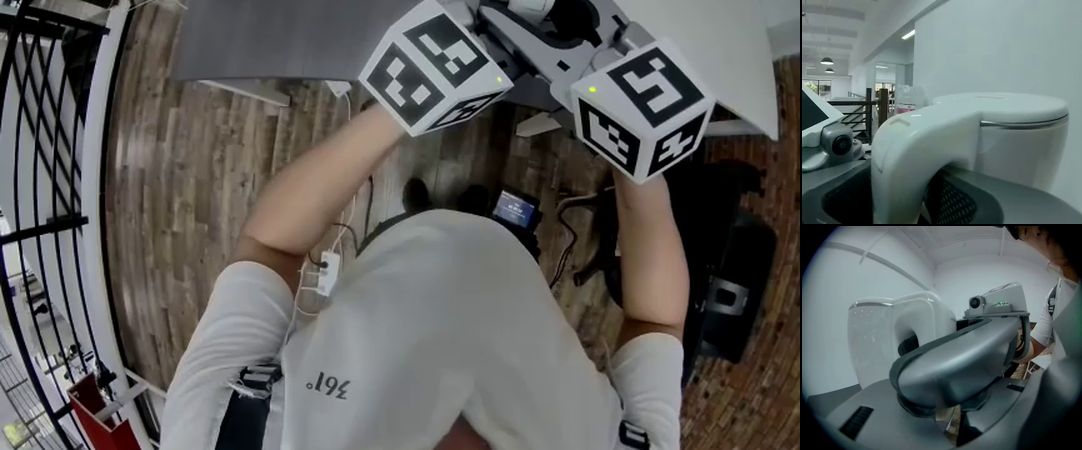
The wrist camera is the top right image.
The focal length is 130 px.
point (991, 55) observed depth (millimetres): 838
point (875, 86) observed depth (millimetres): 4098
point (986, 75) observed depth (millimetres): 883
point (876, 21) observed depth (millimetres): 2248
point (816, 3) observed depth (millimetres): 1723
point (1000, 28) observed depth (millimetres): 764
